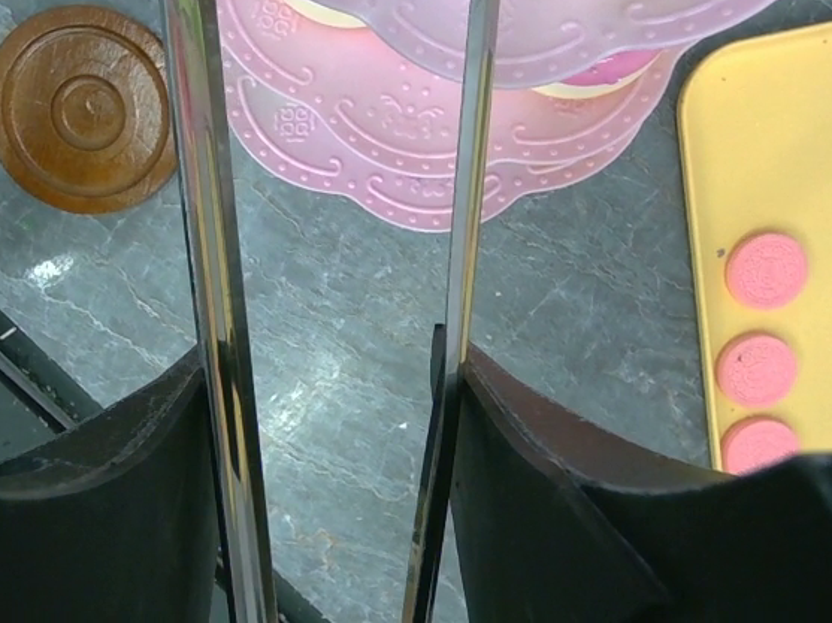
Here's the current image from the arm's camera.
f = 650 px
Prompt: What sideways direction in this view does the yellow tray seen at (828,108) need to be moved for it to be in line with the gripper?
Response: Left

Prompt: From the gripper, is the brown saucer seen at (75,78) toward the left or right edge of the image?
Response: Left

Prompt: Picture the gripper moving 36 cm forward the way it points: would its fingertips end up past the brown saucer seen at (75,78)?
Response: Yes

Prompt: If the gripper were moved 11 cm forward, would its fingertips stop short of the yellow tray seen at (828,108)?
Response: Yes

